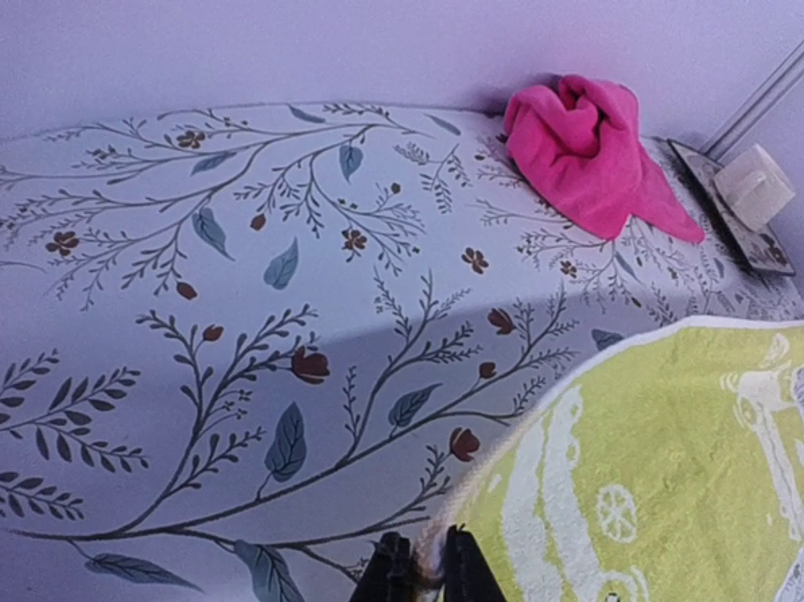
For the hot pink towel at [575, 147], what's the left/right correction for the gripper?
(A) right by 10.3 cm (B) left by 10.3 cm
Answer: A
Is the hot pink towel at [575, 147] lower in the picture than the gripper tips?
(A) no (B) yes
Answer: A
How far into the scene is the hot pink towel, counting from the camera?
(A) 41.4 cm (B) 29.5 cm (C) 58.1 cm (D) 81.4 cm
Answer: B
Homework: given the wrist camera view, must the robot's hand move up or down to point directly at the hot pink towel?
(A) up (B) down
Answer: A
